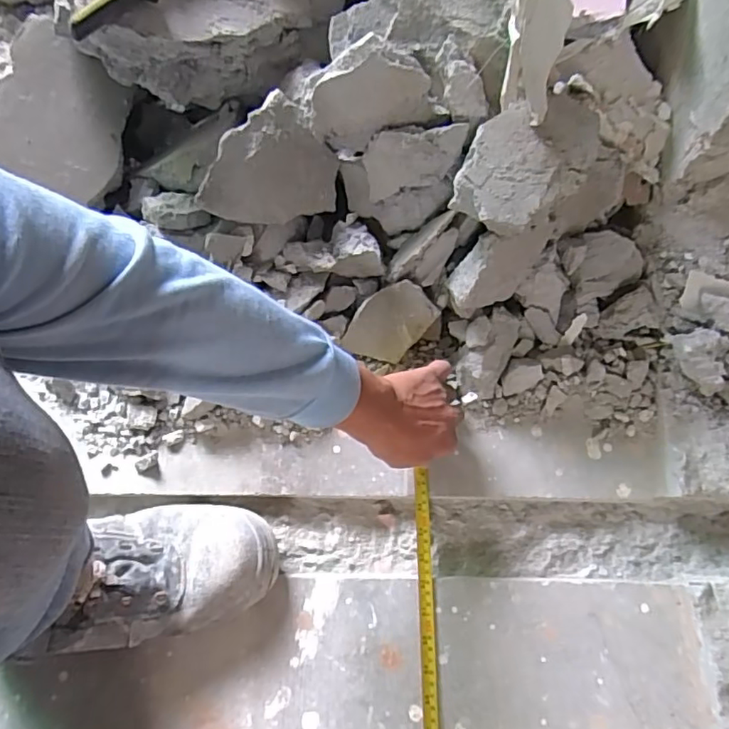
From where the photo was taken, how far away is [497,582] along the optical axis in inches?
22.40

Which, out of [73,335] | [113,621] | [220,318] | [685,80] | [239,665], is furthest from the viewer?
[685,80]

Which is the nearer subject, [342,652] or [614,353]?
[342,652]

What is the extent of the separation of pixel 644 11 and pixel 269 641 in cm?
78.1

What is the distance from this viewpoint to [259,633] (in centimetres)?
55.7

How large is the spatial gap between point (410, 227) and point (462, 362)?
16.1 centimetres

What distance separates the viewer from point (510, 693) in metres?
0.535

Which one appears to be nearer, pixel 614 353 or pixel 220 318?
pixel 220 318

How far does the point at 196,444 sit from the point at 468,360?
312 millimetres

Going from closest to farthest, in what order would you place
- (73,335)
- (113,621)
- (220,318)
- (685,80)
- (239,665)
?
(73,335)
(220,318)
(113,621)
(239,665)
(685,80)

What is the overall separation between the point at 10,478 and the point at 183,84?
56.6cm

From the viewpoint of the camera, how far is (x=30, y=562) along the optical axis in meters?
0.194

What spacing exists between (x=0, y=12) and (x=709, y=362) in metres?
1.074

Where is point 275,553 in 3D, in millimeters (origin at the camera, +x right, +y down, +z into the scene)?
(-87, 186, 558)

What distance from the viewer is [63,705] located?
0.539 metres

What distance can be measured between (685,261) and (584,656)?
43.3 cm

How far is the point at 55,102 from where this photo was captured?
639mm

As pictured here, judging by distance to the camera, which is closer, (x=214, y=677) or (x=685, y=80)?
(x=214, y=677)

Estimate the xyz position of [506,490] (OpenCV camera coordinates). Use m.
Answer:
(0.149, 0.133, 0.601)

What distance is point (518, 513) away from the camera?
0.613 m

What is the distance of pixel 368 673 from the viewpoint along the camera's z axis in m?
0.542

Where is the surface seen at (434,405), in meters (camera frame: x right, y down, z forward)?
(0.066, 0.039, 0.535)

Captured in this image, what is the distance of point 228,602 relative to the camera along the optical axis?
53.0 centimetres
